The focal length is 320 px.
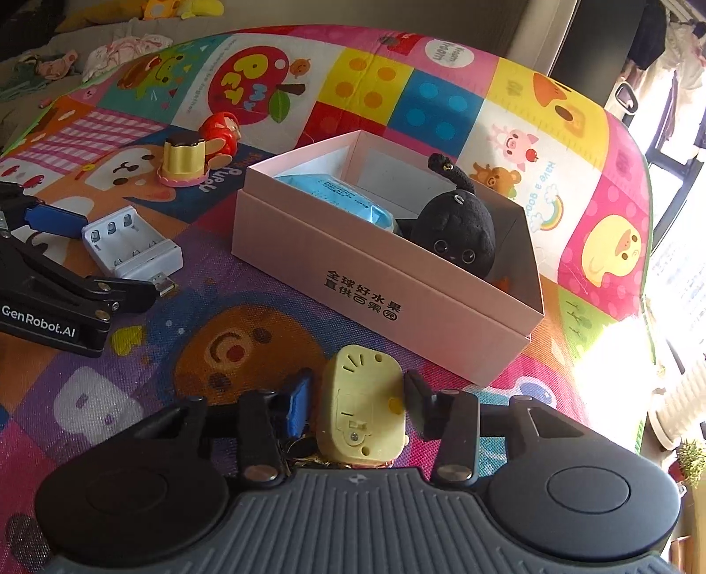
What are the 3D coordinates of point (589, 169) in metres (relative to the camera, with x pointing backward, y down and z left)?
(-0.349, -0.180, -0.325)

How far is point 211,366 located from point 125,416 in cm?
5.4

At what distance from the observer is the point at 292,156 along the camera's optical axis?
0.723 ft

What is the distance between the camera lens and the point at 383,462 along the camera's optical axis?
11.3 centimetres

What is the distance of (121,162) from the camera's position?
273mm

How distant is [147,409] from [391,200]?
1.012ft

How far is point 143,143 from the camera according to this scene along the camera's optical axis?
0.317 m

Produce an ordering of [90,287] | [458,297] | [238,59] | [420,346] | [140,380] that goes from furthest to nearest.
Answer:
1. [238,59]
2. [420,346]
3. [458,297]
4. [140,380]
5. [90,287]

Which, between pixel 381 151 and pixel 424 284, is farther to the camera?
pixel 381 151

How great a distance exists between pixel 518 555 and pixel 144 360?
0.576 ft

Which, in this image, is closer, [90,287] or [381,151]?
[90,287]

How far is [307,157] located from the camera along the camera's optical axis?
0.246m

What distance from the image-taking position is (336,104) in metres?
0.370

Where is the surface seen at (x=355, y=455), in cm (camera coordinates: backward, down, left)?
(-10.9, 5.7, 0.0)

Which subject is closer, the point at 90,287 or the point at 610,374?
the point at 90,287

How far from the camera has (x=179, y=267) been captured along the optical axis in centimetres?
19.4

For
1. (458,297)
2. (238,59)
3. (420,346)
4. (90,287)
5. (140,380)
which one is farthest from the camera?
(238,59)

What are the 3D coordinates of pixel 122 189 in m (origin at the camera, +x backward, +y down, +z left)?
(-0.241, -0.103, 0.221)

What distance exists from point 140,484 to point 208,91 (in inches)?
19.45

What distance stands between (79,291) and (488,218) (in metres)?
0.264

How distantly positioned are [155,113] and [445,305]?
0.492 meters

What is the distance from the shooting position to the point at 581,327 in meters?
0.355

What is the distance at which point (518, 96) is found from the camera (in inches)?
13.59
